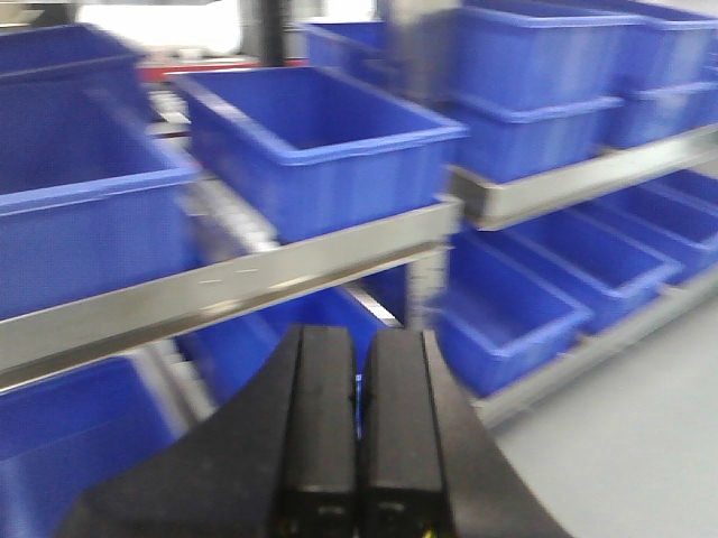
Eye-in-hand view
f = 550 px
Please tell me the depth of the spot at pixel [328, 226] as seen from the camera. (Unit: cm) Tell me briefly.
The spot at pixel [328, 226] appears at a camera distance of 84.6 centimeters.
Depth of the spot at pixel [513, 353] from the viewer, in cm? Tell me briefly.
The z-distance from the camera to the spot at pixel [513, 353] is 133.4 centimeters.
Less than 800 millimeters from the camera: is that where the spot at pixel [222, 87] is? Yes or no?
No.
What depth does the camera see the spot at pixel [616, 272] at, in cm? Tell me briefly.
The estimated depth of the spot at pixel [616, 272] from the camera is 179.9 centimeters.
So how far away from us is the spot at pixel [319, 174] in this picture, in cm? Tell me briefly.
Seen from the camera, the spot at pixel [319, 174] lies at a depth of 80.2 centimeters.
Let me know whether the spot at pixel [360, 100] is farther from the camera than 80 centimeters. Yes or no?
Yes.
